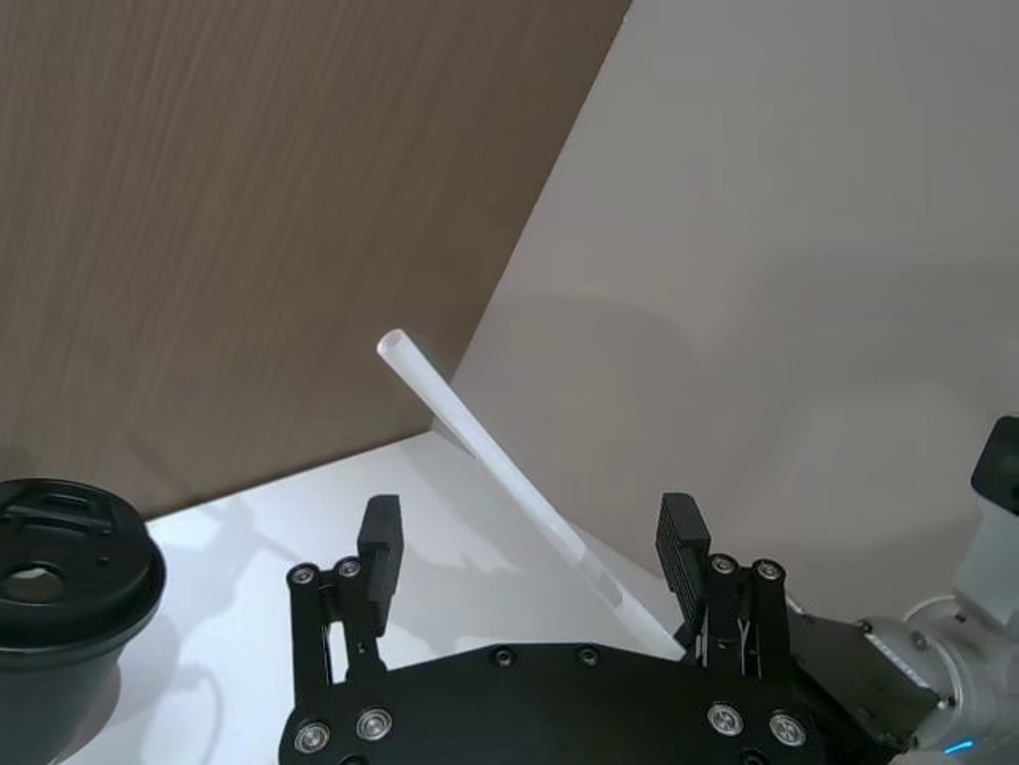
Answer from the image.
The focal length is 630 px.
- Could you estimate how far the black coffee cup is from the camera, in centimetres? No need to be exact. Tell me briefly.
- Close to 24 centimetres.
